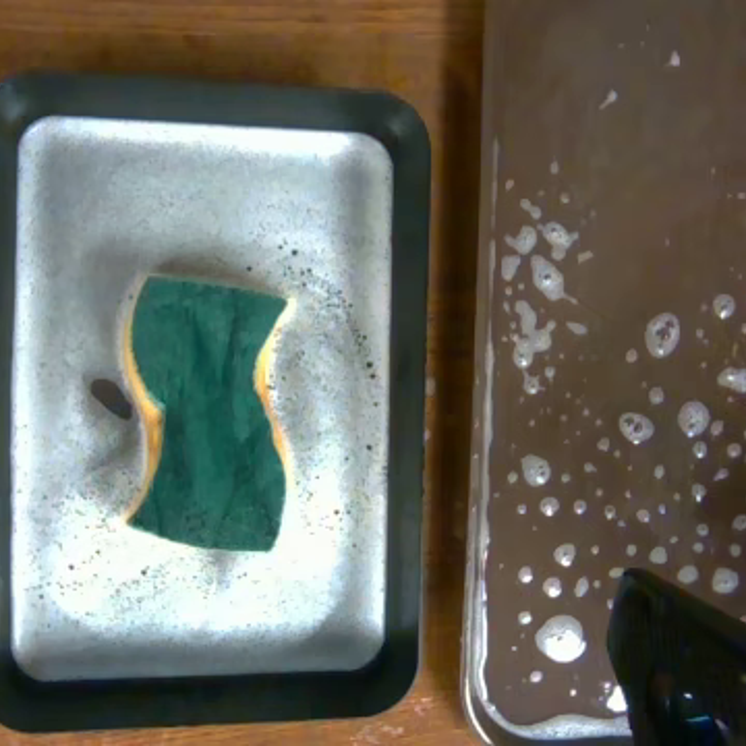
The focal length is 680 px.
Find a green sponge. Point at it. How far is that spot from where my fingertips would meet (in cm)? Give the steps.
Where the fingertips would meet: at (278, 612), depth ≈ 9.5 cm
Green sponge: at (202, 324), depth ≈ 28.6 cm
Forward = object depth − fingertip depth = 28.6 − 9.5 = 19.1 cm
Right of the fingertips ≈ -3.4 cm
Down from the fingertips ≈ -5.5 cm
Distance = √(forward² + right² + down²) = √(19.1² + (-3.4)² + (-5.5)²) = 20.2 cm
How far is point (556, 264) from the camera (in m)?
0.339
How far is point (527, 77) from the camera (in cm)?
33.5
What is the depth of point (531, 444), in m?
0.339
